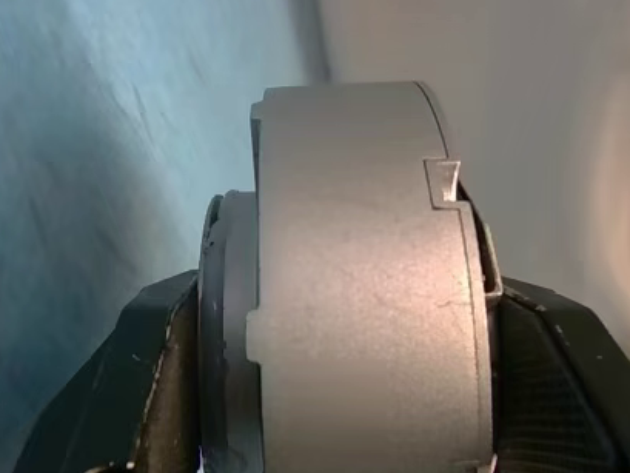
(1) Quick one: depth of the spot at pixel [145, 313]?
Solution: It's 0.083 metres away.
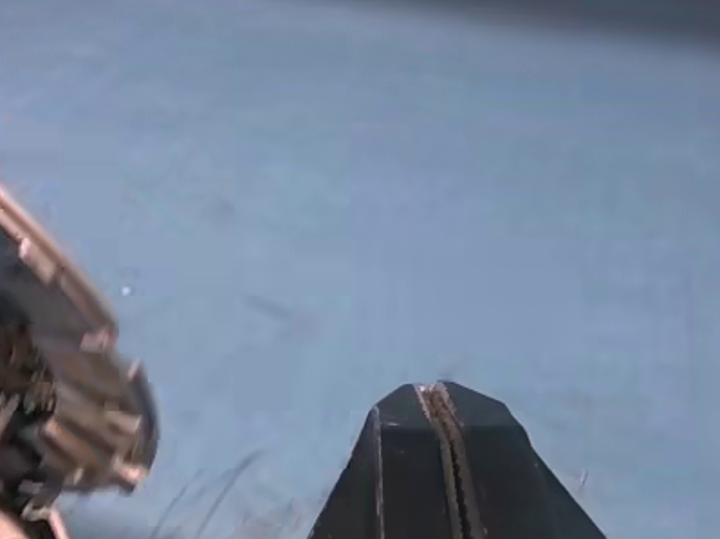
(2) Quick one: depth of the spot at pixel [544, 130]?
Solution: It's 0.392 metres away.
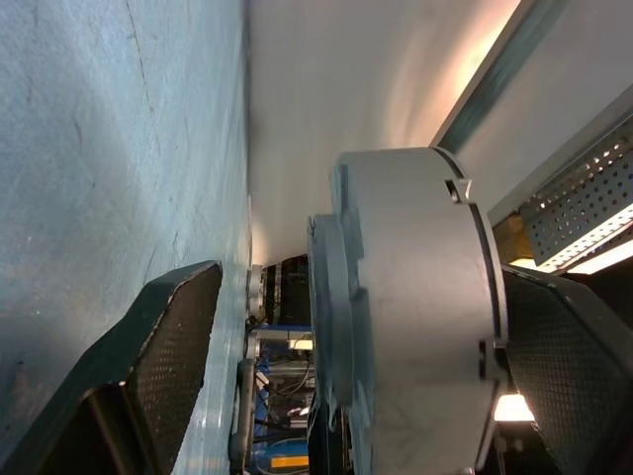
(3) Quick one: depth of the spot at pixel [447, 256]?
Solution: It's 0.085 metres away.
